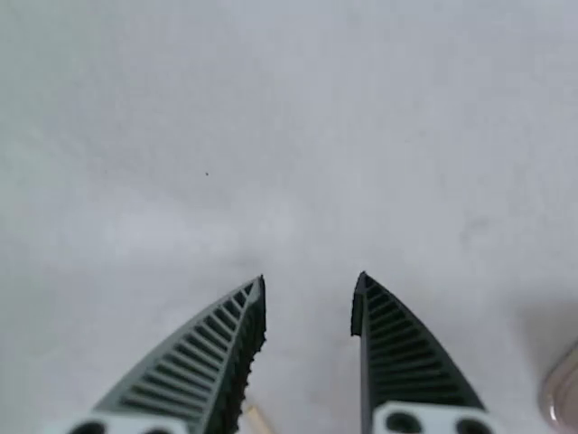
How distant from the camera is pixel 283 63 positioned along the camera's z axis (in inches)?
5.94

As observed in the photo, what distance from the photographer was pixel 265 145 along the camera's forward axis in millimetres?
154

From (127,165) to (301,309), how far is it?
0.281 ft

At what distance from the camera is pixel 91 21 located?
14.4 centimetres

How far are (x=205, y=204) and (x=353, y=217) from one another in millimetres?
57

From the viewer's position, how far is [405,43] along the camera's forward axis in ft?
0.505

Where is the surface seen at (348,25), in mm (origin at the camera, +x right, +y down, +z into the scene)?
(23, -71, 151)

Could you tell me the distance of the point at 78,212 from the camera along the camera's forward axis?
5.94 inches

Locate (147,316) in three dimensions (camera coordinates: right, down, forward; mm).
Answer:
(-53, 37, 157)

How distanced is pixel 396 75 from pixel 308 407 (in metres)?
0.135

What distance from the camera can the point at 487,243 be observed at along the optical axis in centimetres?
16.5

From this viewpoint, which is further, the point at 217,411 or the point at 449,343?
the point at 449,343

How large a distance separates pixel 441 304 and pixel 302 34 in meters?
0.118

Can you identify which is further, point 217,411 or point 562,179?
point 562,179

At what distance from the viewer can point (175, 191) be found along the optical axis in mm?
153

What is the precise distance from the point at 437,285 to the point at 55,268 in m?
0.148

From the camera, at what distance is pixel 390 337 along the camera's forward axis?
0.099 meters

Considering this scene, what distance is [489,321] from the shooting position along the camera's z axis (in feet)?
0.554

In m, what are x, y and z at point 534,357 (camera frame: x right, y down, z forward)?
(0.104, 0.059, 0.172)

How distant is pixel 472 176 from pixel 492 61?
44 millimetres

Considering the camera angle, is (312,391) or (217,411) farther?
(312,391)
